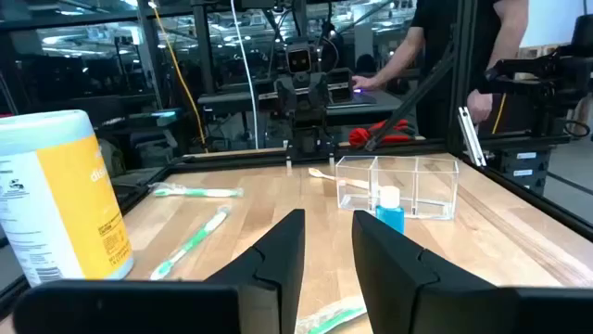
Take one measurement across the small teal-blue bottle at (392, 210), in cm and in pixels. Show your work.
True size ≈ 3.2 cm
Endpoints: (376, 210), (403, 210)
Size in pixels = 403 - 376 = 27 px
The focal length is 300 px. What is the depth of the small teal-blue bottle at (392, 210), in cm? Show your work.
Depth = focal length · true size / size in pixels = 300 · 3.2 / 27 = 35.6 cm
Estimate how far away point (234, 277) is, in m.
0.06
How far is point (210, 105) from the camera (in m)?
1.13
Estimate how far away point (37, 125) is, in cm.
29.4
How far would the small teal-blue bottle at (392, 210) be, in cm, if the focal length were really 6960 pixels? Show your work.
Depth = focal length · true size / size in pixels = 6960 · 3.2 / 27 = 824.9 cm
